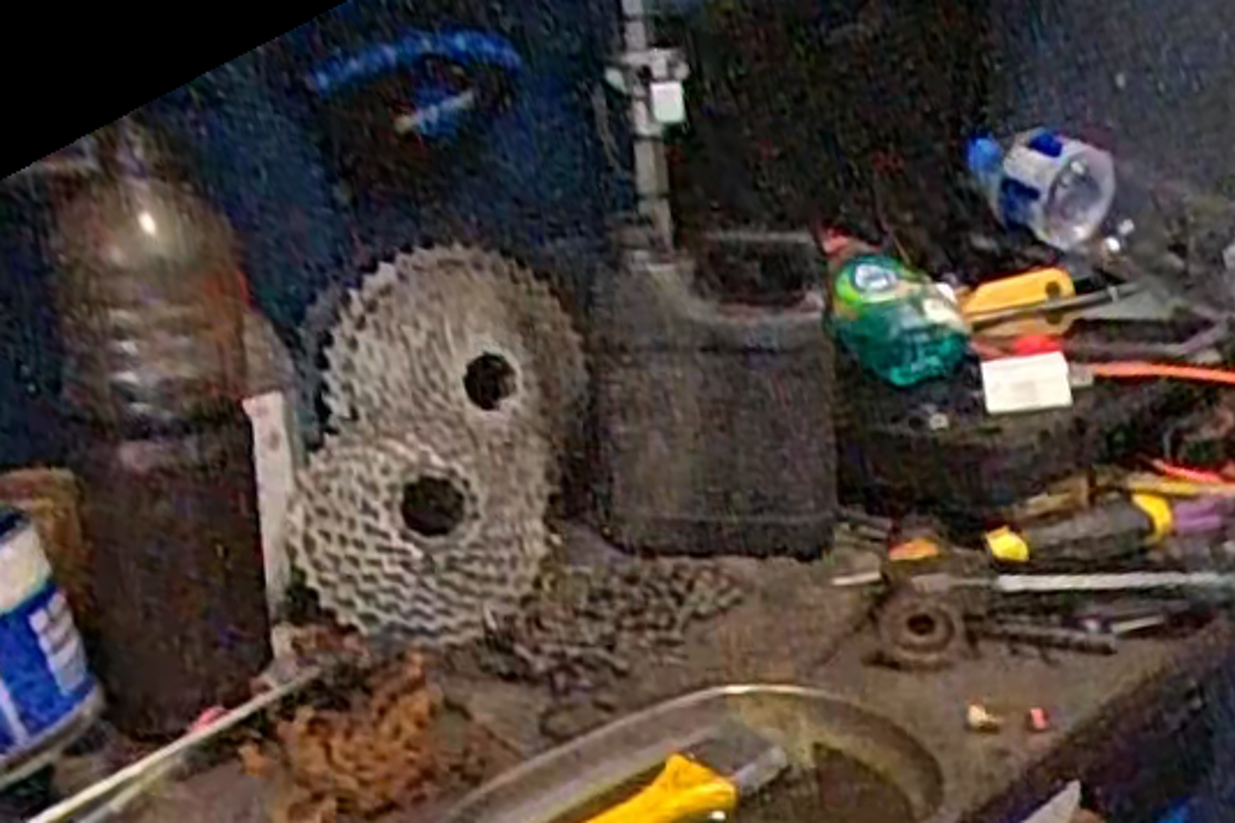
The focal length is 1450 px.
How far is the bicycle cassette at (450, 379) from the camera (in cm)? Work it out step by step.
Edge pixels: (312, 374), (588, 374)
Real size ~ 15.6 cm
Apparent size = 588 - 312 = 276 px
Depth = focal length * real size / apparent size = 1450 * 15.6 / 276 = 82.0 cm
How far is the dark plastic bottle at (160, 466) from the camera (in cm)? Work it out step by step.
Edge pixels: (126, 124), (183, 730)
Real size ~ 27.0 cm
Apparent size = sqrt((183 - 126)**2 + (730 - 124)**2) = 609 px
Depth = focal length * real size / apparent size = 1450 * 27.0 / 609 = 64.3 cm
